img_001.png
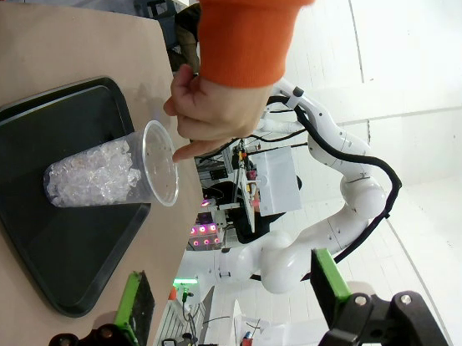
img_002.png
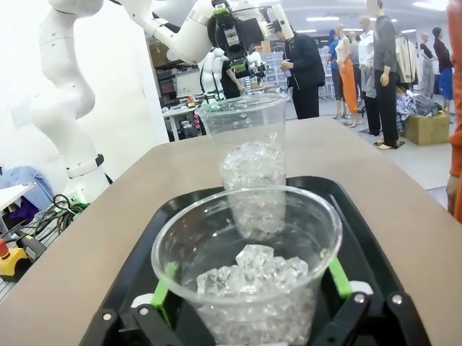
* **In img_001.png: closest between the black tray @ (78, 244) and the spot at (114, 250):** the black tray @ (78, 244)
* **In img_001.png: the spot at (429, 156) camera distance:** 395 cm
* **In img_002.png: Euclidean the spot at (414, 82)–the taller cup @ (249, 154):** 433 cm
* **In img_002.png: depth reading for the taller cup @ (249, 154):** 24 cm
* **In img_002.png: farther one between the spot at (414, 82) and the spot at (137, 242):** the spot at (414, 82)
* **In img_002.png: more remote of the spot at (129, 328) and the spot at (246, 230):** the spot at (246, 230)
